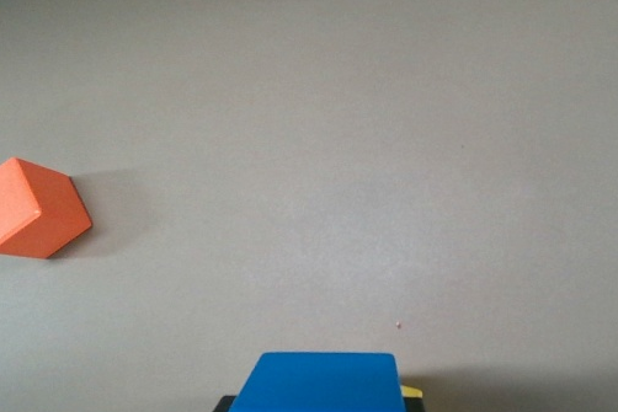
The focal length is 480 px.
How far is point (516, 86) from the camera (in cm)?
31.5
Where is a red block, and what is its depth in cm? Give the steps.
Location: (26, 210)
Edges: (2, 164), (49, 256)
Size in the image = sqrt((49 - 2)^2 + (256 - 164)^2) = 103 px
Real size ≈ 7.3 cm
Depth = focal length * real size / size in the image = 480 * 7.3 / 103 = 34.0 cm
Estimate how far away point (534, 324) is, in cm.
29.5
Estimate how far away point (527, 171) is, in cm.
30.7
